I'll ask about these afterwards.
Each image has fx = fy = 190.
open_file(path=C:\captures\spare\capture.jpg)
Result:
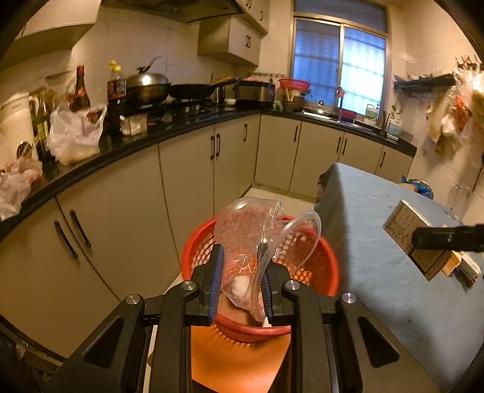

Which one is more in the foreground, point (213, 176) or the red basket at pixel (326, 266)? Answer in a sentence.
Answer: The red basket at pixel (326, 266) is nearer.
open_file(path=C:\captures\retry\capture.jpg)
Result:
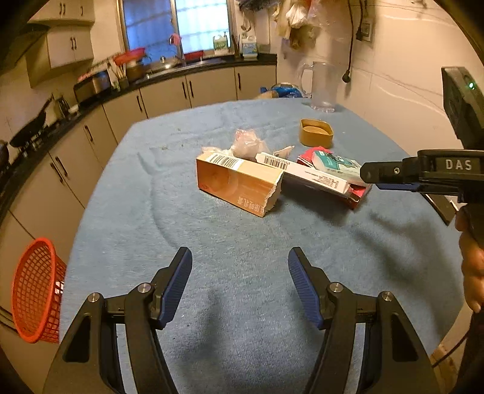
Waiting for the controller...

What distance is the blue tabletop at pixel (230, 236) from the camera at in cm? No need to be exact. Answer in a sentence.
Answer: I'd say 20 cm.
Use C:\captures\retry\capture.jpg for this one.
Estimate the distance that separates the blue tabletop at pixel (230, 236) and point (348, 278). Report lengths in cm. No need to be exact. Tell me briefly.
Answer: About 13 cm apart.
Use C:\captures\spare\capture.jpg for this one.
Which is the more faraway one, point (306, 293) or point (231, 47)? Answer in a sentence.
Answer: Point (231, 47) lies farther out.
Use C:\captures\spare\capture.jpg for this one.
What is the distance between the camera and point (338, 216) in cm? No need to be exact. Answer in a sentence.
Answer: I'd estimate 37 cm.
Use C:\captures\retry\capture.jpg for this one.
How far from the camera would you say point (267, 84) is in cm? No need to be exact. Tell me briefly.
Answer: 128 cm, roughly.
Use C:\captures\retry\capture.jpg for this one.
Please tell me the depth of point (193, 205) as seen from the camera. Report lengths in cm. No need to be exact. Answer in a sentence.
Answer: I'd say 23 cm.
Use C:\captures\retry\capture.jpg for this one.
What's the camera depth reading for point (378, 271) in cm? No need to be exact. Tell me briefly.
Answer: Roughly 15 cm.
